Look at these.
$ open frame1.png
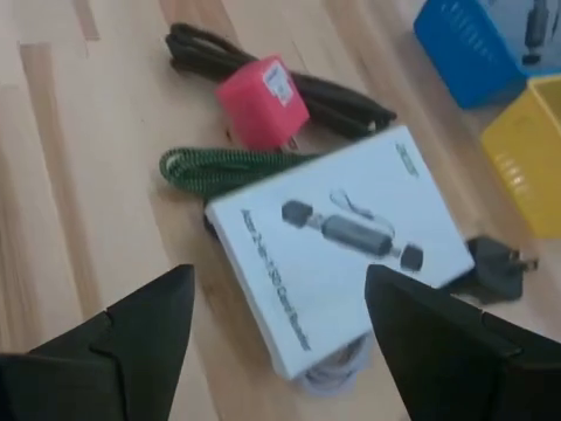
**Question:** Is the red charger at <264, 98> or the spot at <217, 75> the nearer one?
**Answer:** the red charger at <264, 98>

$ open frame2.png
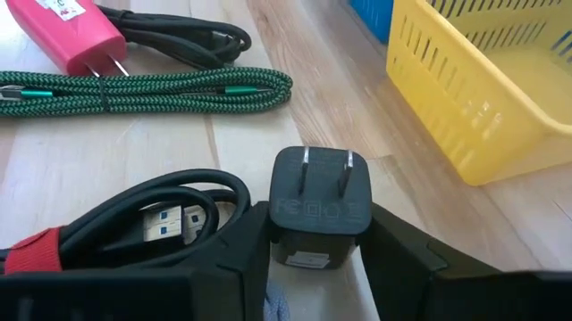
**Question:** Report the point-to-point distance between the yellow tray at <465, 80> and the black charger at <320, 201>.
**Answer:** ~0.091 m

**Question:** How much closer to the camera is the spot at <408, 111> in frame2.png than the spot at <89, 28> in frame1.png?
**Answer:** 0.039 m

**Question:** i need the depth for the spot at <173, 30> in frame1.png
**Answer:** ~0.215 m

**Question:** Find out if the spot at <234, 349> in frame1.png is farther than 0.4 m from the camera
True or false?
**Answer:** false

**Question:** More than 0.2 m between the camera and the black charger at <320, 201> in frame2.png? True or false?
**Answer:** false

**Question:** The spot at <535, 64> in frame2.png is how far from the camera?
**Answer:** ~0.205 m

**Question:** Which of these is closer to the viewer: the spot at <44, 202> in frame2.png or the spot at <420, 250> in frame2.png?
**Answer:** the spot at <420, 250> in frame2.png

